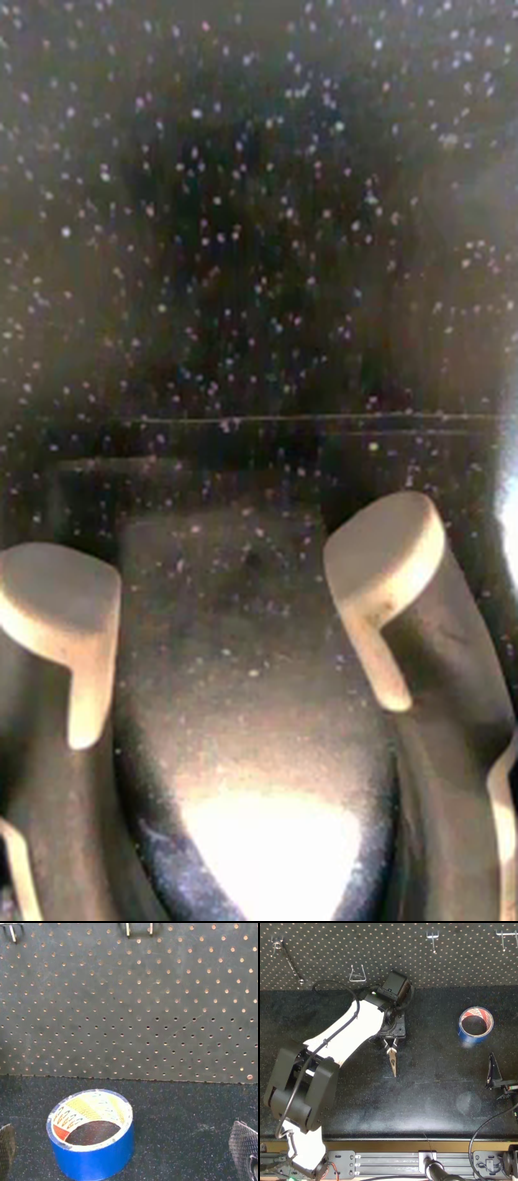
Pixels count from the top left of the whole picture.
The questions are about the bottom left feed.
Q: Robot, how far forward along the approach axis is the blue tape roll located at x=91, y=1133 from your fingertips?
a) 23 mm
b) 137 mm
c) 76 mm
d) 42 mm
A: b
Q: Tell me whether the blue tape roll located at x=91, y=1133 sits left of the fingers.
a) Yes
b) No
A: a
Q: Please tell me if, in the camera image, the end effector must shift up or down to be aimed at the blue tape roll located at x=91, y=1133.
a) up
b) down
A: b
